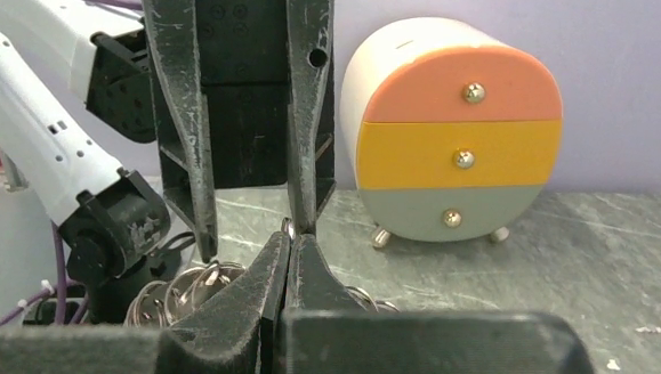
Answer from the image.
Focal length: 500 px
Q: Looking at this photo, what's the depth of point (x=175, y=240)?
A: ~0.585 m
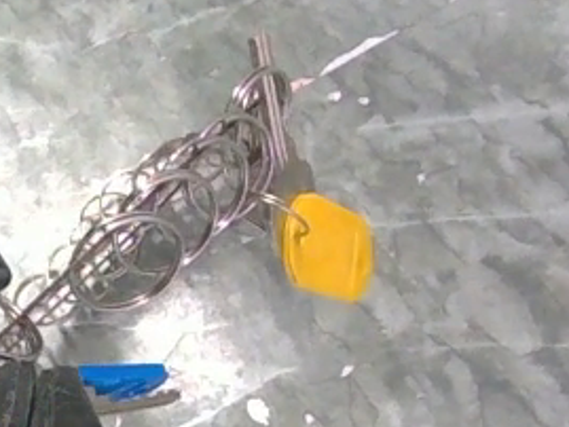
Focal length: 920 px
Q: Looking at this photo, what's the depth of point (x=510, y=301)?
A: ~0.263 m
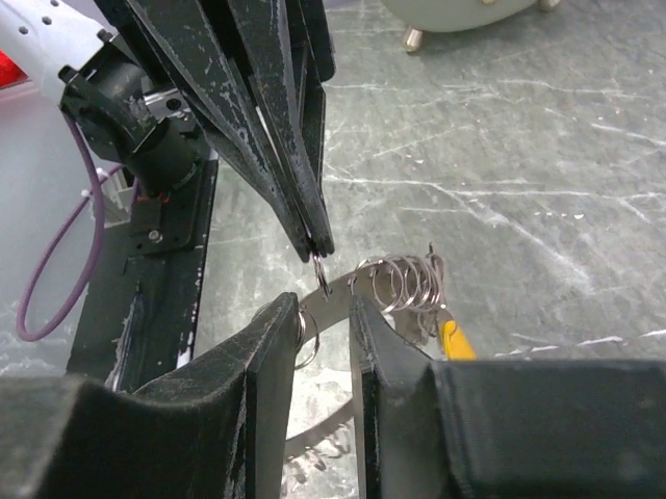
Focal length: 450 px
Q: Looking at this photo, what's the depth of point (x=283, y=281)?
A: ~0.390 m
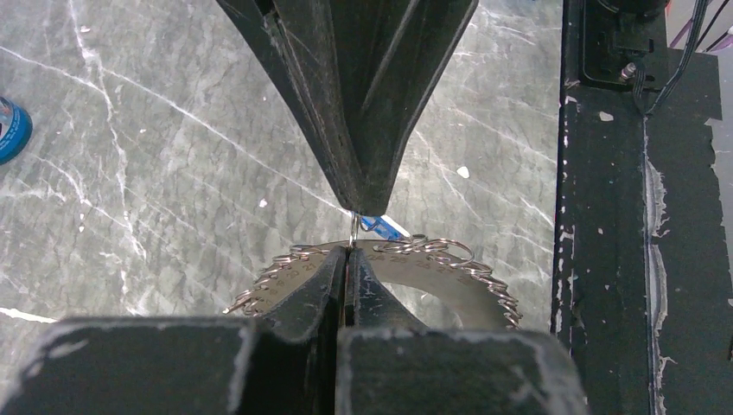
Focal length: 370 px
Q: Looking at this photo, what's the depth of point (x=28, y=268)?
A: ~0.283 m
